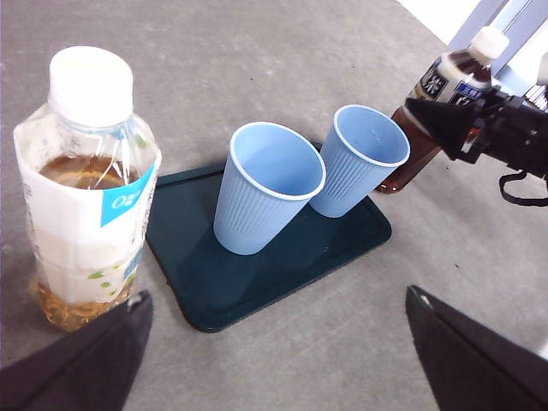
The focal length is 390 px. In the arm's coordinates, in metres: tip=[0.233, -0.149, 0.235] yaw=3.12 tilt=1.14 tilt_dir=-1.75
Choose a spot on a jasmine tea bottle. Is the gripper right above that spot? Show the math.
Jasmine tea bottle: at (86, 188)
Going straight down, the gripper lands: below the image
Error right in the image ≈ -0.079 m
Error up in the image ≈ 0.061 m
Image right, in the arm's axes = (cos(yaw), sin(yaw)) = (cos(3.12), sin(3.12)) = (-1.000, 0.022)
Image up, in the arm's axes = (-sin(yaw), cos(yaw)) = (-0.022, -1.000)
Move = error right × image right + error up × image up = -0.079 × (-1.000, 0.022) + 0.061 × (-0.022, -1.000) = (0.078, -0.063) m
Goal = tip + move = (0.233, -0.149) + (0.078, -0.063) = (0.311, -0.212) m
Length of the move = √(0.078² + (-0.063)²) = 0.100 m
Lined up (within 0.02 m)? 0.100 ≥ 0.02, so no
